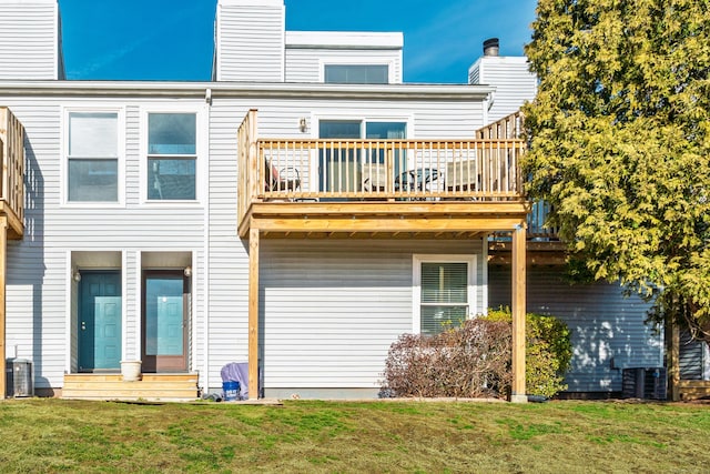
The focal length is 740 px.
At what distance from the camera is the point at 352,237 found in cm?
1216

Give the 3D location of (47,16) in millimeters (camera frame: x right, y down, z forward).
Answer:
(-6030, -4324, 14516)

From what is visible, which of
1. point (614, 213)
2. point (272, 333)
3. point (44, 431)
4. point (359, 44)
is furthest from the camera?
point (359, 44)

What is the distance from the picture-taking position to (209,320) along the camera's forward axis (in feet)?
39.6

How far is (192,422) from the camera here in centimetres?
859

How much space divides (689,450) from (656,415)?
1.79m

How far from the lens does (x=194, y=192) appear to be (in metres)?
12.3

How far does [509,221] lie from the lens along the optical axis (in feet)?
35.8

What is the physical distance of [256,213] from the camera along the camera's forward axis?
34.9ft

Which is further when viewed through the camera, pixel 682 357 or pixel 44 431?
pixel 682 357

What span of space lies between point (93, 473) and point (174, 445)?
997 mm

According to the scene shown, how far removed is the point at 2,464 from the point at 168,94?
7.01 meters

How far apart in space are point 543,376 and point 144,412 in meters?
5.80

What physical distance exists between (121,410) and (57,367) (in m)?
3.05

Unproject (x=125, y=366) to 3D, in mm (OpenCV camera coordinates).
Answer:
(-3569, 2022, 11547)

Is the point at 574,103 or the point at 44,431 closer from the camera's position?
the point at 44,431

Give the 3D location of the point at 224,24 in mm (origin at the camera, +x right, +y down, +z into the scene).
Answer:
(-2685, -4365, 15266)

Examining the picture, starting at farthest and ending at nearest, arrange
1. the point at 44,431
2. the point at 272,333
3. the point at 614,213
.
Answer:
the point at 272,333, the point at 614,213, the point at 44,431

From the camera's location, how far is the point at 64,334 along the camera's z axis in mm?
11828

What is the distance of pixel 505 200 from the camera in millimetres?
11000

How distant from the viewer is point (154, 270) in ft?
41.7

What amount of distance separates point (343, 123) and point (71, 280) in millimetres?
5172

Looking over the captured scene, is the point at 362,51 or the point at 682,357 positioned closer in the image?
the point at 682,357
